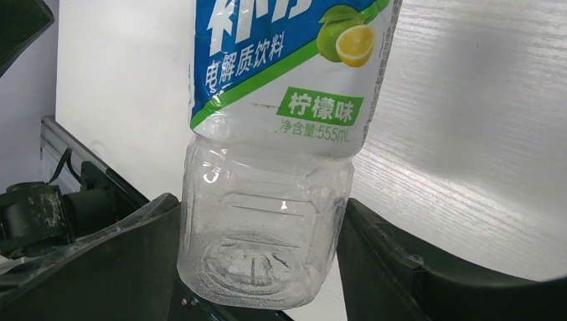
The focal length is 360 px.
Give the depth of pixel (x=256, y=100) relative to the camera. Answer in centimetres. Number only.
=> 10.5
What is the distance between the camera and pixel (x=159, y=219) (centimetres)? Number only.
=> 11.1
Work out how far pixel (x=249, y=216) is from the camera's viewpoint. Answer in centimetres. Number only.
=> 11.9
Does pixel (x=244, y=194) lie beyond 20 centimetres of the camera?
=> no
